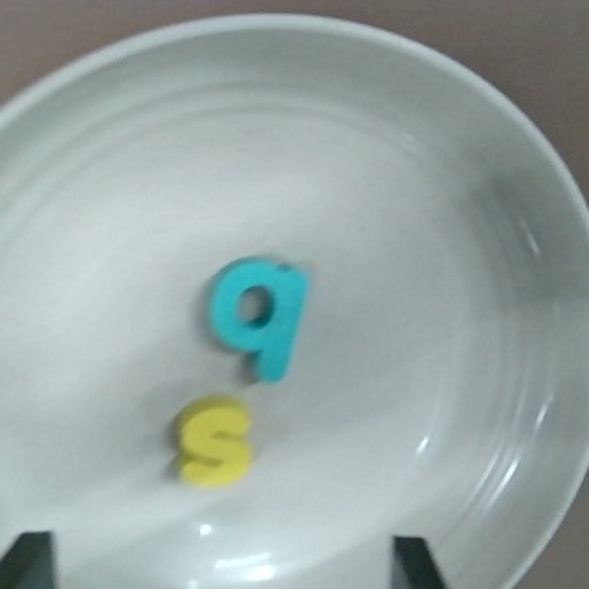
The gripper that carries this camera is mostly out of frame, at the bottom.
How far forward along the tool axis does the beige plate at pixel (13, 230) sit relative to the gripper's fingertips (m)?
0.016 meters
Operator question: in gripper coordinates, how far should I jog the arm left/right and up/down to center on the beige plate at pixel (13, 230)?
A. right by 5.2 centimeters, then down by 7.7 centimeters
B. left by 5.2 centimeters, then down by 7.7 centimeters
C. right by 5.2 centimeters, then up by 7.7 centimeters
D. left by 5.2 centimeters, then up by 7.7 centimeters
D
